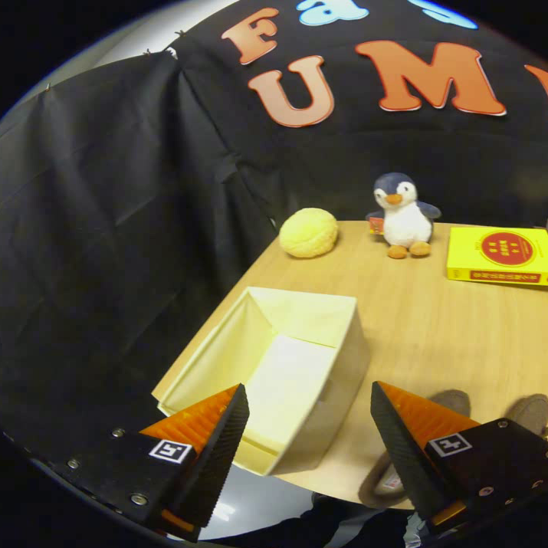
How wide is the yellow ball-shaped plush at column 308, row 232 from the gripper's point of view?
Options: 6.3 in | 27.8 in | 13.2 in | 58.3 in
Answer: 6.3 in
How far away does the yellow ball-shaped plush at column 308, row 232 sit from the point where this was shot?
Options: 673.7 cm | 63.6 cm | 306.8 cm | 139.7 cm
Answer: 63.6 cm
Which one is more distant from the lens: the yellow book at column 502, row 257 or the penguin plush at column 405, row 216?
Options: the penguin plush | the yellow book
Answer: the penguin plush
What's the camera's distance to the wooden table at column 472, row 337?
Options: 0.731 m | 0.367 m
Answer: 0.367 m
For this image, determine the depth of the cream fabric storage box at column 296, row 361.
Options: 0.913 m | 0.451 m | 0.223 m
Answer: 0.451 m
